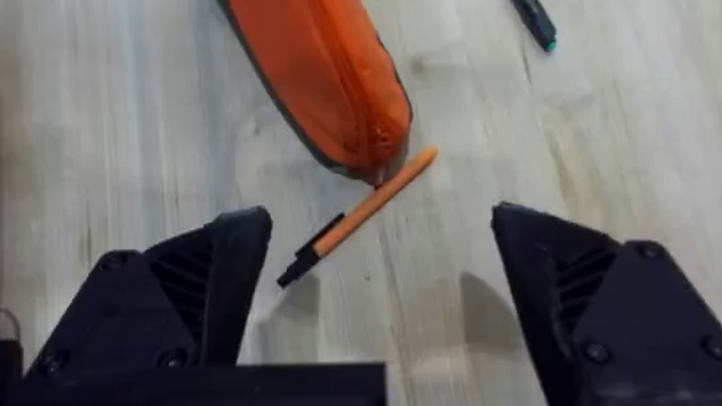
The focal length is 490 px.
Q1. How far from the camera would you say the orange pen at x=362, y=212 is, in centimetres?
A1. about 34.3 centimetres

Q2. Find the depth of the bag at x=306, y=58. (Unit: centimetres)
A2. about 29.1 centimetres

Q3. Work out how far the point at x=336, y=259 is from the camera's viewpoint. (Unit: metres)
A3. about 0.343 metres

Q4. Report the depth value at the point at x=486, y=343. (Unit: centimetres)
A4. about 33.1 centimetres

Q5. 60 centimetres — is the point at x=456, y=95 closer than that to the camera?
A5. yes

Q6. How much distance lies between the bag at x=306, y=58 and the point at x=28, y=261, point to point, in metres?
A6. about 0.238 metres

